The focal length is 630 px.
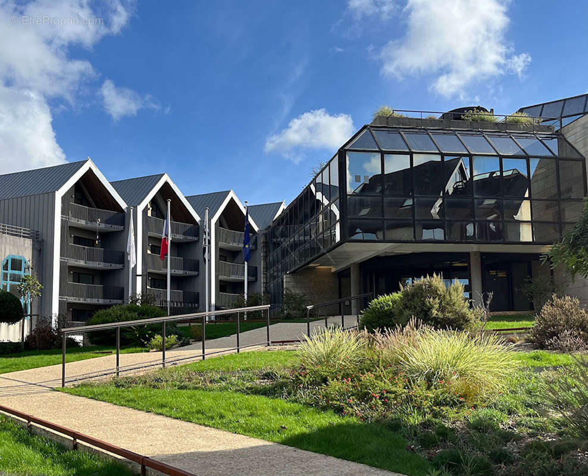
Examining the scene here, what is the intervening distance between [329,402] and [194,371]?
4298mm

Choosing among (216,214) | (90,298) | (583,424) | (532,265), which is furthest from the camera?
(216,214)

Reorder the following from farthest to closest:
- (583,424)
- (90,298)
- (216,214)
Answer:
1. (216,214)
2. (90,298)
3. (583,424)

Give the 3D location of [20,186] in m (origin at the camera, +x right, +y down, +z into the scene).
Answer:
(-16.81, -3.16, 38.47)

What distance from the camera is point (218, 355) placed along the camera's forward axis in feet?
48.6

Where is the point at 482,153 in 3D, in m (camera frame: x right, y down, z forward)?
(7.96, -3.55, 26.36)

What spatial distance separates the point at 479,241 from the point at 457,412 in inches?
734

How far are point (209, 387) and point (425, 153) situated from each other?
59.1 ft

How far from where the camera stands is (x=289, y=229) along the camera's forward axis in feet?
123

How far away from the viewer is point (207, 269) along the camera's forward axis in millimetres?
39750

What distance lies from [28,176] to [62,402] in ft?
106

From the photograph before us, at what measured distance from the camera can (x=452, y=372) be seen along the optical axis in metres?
8.78

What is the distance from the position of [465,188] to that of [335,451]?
20830 mm

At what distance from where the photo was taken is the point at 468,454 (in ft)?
20.2

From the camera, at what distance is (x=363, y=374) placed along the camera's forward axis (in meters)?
9.54

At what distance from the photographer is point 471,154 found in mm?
26219

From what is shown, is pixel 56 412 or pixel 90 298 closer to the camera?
pixel 56 412

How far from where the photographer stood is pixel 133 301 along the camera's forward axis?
28.0 meters

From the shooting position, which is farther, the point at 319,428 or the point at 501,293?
the point at 501,293

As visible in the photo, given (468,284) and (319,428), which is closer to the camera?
(319,428)

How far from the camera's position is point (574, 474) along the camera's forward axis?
5.48 meters

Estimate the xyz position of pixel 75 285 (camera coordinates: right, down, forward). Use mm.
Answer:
(-12449, 2734, 35719)

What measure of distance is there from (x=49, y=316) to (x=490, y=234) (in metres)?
22.6
